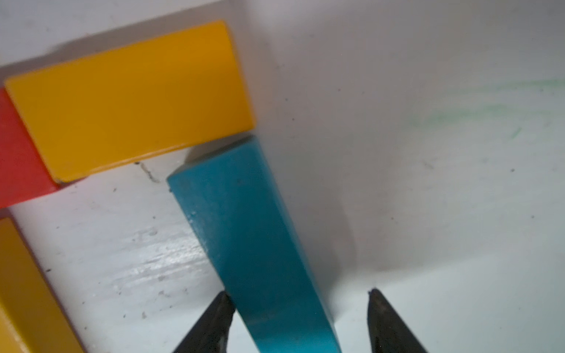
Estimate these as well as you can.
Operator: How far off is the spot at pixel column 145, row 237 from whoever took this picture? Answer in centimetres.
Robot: Approximately 10.0 cm
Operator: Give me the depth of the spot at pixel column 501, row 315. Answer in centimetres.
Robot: Approximately 12.3 cm
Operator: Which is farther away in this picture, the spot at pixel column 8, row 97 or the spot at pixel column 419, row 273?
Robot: The spot at pixel column 419, row 273
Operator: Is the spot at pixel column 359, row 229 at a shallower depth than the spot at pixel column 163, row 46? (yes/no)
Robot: No
